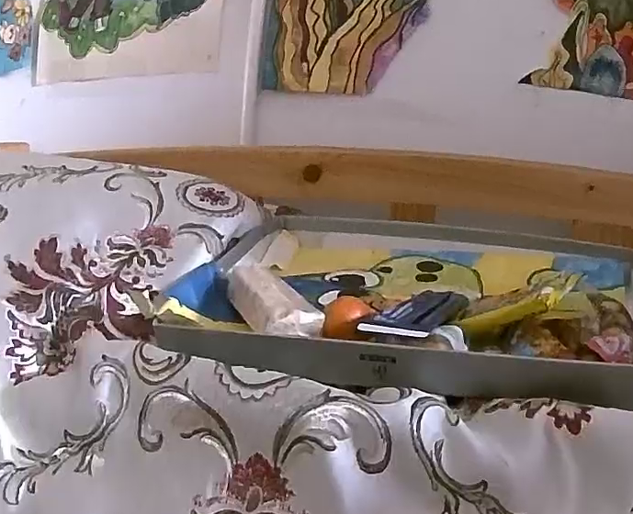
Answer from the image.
Along the viewing direction, how far away is point column 133, row 7 in inches? Reply in plain English. -> The range from the camera to point column 133, row 7 is 31.9 inches.
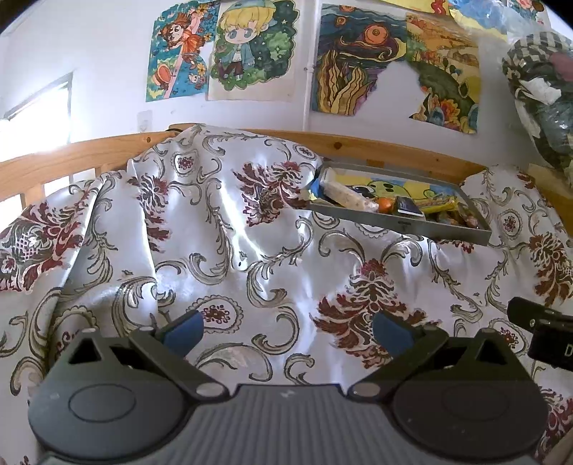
Along the viewing direction, how far away is point column 356, row 77 in inches? Reply in plain English. -> The range from the camera to point column 356, row 77 is 24.6 inches.
